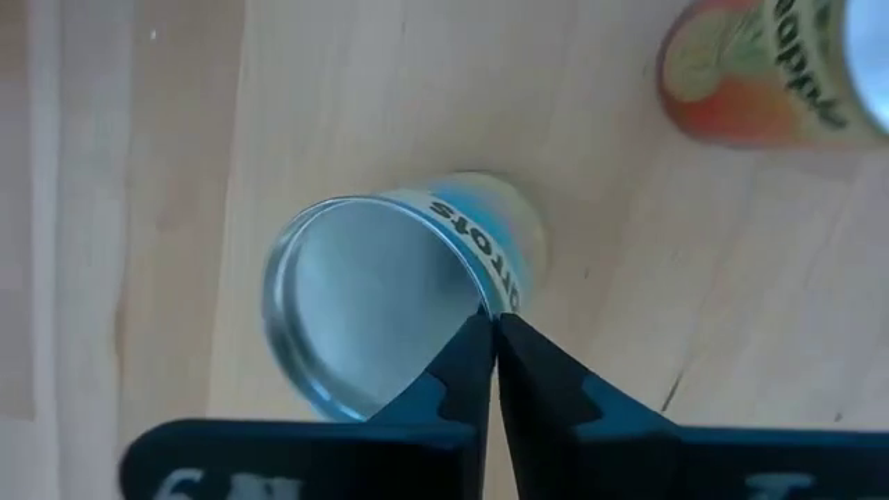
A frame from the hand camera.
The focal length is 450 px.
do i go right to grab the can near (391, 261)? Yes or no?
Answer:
no
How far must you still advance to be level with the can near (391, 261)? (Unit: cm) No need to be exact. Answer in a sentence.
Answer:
Ignoring sideways offset, the can near (391, 261) is ahead of the fingertips along the gripper's axis by 2 centimetres.
